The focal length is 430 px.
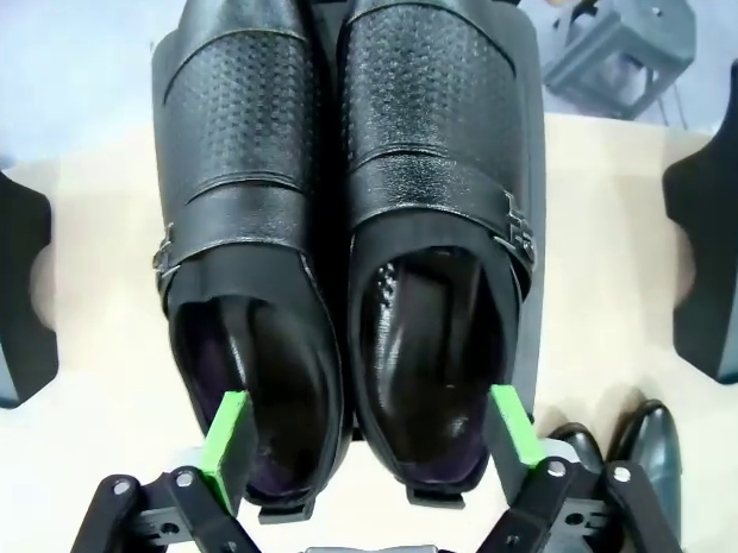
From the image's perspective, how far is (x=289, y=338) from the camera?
0.145 m

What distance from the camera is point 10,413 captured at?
12.38 inches

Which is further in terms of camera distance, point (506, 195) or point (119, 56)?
point (119, 56)

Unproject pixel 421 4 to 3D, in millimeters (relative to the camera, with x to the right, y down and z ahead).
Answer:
(22, -115, 157)

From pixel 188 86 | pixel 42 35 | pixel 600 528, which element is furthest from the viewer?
pixel 42 35

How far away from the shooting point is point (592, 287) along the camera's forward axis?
314 millimetres

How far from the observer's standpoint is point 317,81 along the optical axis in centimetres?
16.8

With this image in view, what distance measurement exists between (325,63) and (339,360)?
0.128 metres

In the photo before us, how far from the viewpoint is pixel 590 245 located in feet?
1.030

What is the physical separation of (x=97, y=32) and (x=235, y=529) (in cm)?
157.8

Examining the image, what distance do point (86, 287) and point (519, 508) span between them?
36.2 cm

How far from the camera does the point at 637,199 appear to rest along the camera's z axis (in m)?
0.314

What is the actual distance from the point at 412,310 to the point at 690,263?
32.4cm

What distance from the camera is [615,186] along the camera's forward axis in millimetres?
314

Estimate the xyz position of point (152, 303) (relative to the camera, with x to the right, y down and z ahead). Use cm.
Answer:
(-17.3, 2.1, 31.5)

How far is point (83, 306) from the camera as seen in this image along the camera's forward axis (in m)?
0.315

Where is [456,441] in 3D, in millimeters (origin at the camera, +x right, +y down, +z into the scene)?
(34, 64, 156)

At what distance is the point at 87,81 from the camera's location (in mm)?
1068

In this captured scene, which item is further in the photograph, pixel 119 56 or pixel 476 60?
pixel 119 56

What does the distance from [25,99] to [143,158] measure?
4.466 feet

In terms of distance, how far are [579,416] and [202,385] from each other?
29.5 cm

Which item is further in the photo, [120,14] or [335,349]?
[120,14]

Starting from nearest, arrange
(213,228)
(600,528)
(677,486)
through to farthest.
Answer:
(600,528) < (213,228) < (677,486)
